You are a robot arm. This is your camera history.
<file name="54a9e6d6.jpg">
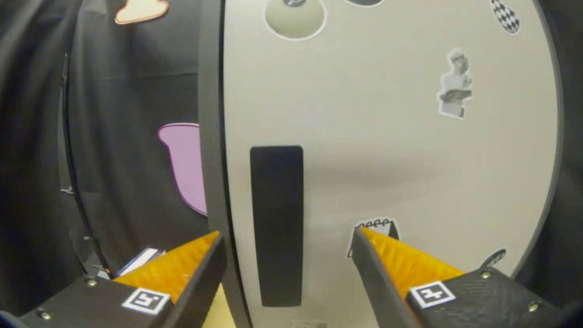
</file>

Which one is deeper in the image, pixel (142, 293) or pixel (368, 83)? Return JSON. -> {"result": "pixel (368, 83)"}
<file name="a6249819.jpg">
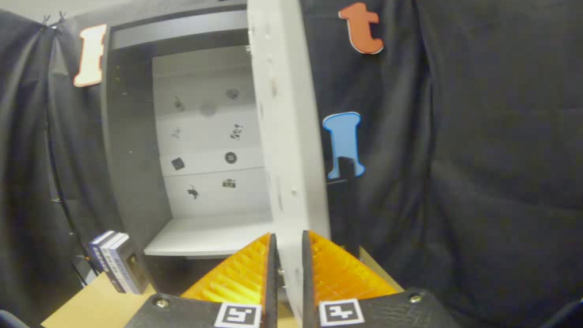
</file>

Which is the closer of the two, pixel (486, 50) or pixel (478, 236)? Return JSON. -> {"result": "pixel (486, 50)"}
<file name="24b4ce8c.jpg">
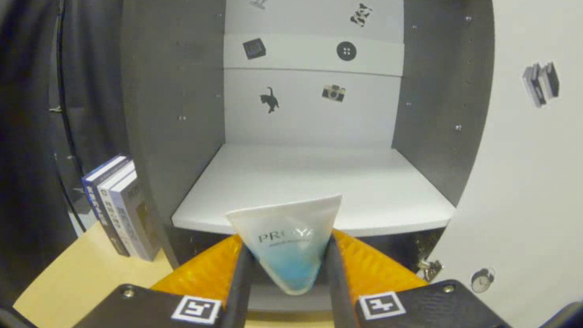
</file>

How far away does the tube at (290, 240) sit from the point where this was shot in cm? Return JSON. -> {"result_cm": 12.5}
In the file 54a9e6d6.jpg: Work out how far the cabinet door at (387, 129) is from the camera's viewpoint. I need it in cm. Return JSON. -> {"result_cm": 16.5}
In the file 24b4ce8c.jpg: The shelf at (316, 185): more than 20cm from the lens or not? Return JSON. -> {"result": true}
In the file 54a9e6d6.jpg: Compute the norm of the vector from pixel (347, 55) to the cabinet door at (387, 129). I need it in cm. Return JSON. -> {"result_cm": 6.3}
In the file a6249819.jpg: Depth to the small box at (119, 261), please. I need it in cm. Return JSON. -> {"result_cm": 65.5}
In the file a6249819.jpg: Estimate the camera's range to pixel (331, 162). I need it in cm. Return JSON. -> {"result_cm": 103.4}
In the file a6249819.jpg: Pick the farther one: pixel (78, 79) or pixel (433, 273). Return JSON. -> {"result": "pixel (433, 273)"}
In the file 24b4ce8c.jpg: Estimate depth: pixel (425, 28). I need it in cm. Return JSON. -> {"result_cm": 33.1}
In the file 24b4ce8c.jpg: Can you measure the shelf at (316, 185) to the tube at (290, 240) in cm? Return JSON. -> {"result_cm": 23.5}
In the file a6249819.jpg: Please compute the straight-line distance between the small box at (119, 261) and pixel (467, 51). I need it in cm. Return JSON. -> {"result_cm": 156.9}
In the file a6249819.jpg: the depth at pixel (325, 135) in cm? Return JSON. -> {"result_cm": 101.1}
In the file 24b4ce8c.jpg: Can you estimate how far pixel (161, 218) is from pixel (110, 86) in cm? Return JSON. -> {"result_cm": 58.9}
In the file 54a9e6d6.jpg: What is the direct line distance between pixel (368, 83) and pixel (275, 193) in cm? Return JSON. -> {"result_cm": 10.2}
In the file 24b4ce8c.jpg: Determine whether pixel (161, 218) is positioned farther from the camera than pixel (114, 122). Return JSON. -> {"result": false}
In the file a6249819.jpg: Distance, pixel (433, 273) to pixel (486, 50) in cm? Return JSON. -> {"result_cm": 125.6}
